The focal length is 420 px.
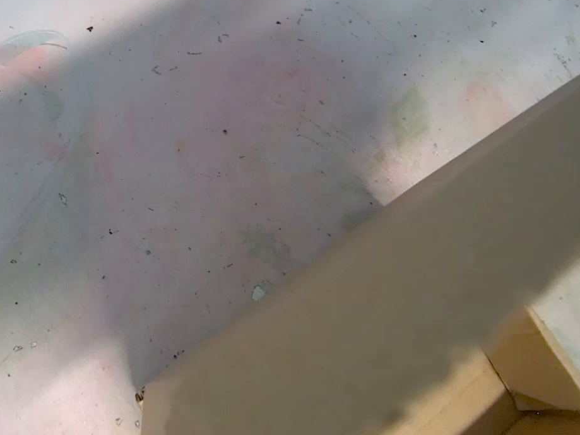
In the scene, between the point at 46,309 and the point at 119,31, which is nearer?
the point at 46,309

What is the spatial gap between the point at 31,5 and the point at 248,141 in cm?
18.2

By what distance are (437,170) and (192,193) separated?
0.582ft

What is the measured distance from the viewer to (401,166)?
1.119 feet

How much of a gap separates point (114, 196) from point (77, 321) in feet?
0.254

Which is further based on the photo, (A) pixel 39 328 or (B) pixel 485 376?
(B) pixel 485 376

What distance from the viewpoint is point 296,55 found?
33.7 cm

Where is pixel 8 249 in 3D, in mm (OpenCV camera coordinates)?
(-170, 18, 222)

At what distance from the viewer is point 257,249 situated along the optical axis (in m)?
0.284

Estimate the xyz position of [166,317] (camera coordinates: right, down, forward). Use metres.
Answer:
(-0.075, 0.058, 0.250)

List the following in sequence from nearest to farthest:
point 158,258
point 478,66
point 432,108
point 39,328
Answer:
point 39,328 → point 158,258 → point 432,108 → point 478,66

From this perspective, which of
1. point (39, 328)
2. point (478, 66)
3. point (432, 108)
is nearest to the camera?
point (39, 328)

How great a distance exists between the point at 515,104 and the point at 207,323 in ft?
0.935

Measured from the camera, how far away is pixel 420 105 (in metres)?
0.362

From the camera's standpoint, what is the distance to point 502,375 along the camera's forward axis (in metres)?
0.299

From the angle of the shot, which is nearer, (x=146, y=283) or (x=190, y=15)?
(x=146, y=283)

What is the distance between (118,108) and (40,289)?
0.412 ft

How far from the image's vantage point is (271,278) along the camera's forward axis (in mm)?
282

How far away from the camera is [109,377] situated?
0.747 ft

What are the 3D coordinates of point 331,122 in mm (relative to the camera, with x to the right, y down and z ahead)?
(24, -62, 331)

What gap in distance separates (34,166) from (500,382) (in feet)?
1.028

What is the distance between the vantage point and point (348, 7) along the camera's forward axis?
1.198 feet

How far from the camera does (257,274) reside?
0.916ft
